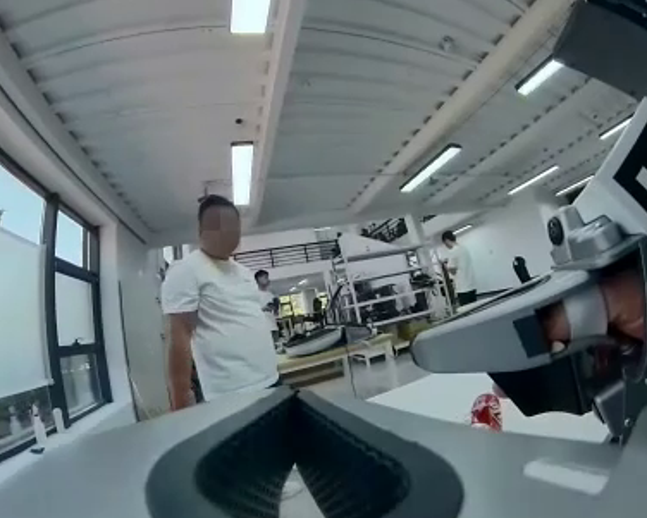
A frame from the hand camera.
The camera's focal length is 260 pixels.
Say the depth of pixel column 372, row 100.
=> 2.33 m
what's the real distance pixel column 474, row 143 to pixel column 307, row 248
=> 3.29 m
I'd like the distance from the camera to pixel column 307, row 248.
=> 4.89 m
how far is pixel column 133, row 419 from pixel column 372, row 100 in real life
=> 4.27 m
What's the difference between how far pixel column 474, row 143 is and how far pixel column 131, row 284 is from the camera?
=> 0.87 m
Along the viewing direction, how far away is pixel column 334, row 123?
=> 2.56 m
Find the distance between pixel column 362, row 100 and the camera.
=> 2.30 m
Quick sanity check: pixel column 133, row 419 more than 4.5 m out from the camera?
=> no
